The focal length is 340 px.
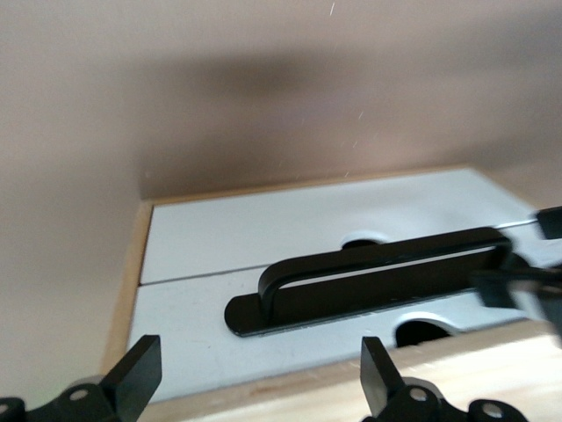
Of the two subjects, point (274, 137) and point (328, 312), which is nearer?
point (328, 312)

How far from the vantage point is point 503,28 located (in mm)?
303

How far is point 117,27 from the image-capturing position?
0.24 meters

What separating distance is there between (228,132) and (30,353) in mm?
339

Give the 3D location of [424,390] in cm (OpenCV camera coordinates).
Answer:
(4.3, 5.3, 10.3)

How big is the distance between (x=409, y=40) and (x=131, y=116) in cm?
24.1

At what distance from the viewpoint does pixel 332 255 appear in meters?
0.19

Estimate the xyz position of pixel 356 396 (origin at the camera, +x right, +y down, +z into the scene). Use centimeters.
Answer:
(3.6, 9.0, 16.8)

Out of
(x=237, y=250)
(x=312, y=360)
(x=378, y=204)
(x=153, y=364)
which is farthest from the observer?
(x=378, y=204)

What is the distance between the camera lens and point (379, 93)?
309 millimetres

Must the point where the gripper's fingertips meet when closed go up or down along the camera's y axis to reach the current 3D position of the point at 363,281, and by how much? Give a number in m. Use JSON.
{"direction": "up", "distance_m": 0.022}

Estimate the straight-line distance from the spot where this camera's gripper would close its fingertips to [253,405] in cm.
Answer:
2.7

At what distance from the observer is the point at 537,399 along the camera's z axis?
0.21 meters

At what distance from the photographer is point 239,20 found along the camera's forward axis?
25.1 cm

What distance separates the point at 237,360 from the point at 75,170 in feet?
0.72

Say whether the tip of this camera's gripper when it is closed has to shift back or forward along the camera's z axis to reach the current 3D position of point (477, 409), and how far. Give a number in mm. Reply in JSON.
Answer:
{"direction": "back", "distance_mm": 69}

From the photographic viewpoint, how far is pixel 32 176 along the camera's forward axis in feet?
0.91

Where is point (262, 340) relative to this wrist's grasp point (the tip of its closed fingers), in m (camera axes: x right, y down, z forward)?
(-0.001, 0.006, 0.019)

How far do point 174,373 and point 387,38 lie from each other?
291mm

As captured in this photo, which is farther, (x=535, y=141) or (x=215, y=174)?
(x=535, y=141)

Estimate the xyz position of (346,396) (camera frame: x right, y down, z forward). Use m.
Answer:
(0.031, 0.089, 0.166)

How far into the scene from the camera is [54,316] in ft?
1.18

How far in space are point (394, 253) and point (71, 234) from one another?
0.947 feet

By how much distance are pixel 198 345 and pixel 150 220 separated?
0.465ft

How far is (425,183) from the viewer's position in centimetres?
34.1

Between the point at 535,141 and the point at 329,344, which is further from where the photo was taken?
the point at 535,141

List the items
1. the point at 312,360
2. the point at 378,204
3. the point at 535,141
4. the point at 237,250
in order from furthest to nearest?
the point at 535,141, the point at 378,204, the point at 237,250, the point at 312,360
